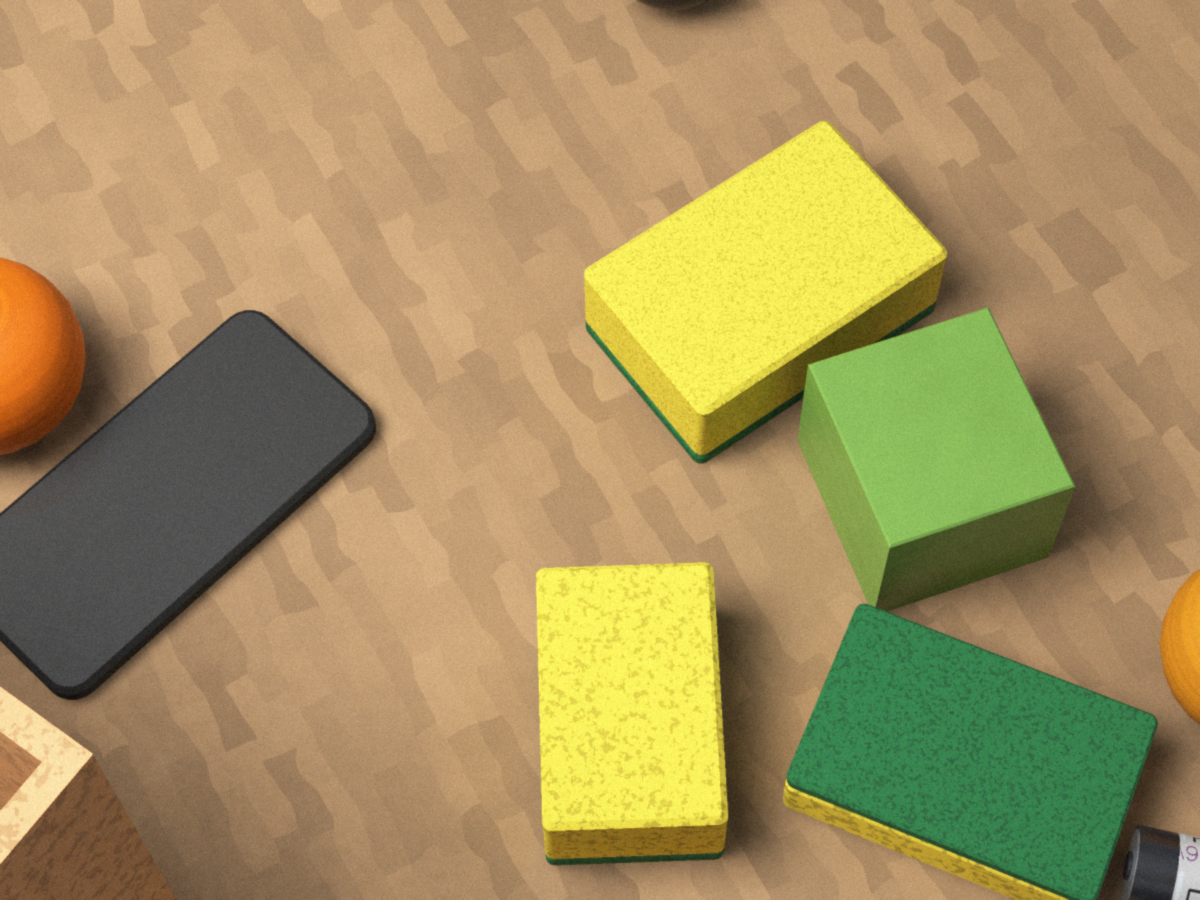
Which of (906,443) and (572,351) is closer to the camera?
(906,443)

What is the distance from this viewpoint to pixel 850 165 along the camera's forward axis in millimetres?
852

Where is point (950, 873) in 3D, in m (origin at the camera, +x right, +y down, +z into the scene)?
(0.110, 0.133, 0.782)

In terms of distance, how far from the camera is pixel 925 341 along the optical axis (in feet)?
2.631

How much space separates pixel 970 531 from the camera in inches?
30.80

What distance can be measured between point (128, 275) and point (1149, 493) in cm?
36.4

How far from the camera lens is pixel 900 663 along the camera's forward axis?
30.93 inches

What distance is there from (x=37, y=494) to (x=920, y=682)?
0.300 m

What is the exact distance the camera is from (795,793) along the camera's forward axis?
0.776 meters

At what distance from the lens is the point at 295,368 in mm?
855

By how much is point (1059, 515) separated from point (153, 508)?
0.299m

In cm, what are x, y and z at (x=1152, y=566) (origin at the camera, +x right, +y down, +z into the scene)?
(18.4, 3.9, 82.8)

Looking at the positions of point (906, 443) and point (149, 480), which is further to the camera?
point (149, 480)

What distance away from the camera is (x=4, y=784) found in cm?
64.5

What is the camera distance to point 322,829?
79.0 cm

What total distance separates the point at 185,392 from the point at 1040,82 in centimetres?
33.2

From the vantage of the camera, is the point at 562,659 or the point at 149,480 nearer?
the point at 562,659
